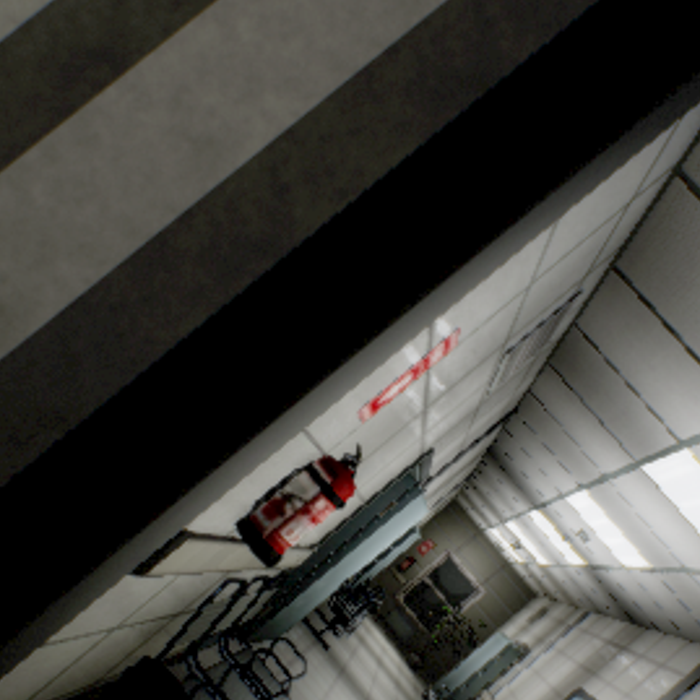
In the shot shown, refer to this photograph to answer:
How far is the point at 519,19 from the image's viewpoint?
2.24 meters

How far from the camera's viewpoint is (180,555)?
239 centimetres

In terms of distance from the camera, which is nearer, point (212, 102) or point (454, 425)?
point (212, 102)

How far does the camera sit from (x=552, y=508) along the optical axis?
9.68m

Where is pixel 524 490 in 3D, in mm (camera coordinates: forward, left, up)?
(10506, -2268, -1870)

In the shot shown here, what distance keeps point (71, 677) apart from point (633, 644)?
8.29 m

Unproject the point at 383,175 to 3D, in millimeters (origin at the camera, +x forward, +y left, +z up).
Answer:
(2160, -90, 413)

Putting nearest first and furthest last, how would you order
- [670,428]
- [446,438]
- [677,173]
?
1. [677,173]
2. [670,428]
3. [446,438]

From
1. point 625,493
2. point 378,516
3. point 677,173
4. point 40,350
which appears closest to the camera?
point 40,350

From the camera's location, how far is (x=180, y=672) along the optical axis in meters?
5.17

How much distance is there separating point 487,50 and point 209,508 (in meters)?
1.44

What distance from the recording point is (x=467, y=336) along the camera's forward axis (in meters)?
3.06

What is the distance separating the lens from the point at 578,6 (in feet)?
7.33

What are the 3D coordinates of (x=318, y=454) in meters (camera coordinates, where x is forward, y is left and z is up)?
(2.90, 0.10, -0.38)

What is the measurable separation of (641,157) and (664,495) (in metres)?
3.79

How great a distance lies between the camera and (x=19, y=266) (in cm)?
217

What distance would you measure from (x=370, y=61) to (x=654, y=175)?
1.32 m

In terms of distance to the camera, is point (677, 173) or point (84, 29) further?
point (677, 173)

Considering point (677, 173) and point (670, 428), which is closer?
point (677, 173)

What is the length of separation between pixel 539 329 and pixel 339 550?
3468 mm

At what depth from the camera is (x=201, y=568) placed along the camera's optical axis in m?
2.81

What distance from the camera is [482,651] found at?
16.1 meters

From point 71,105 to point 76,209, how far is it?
28 centimetres
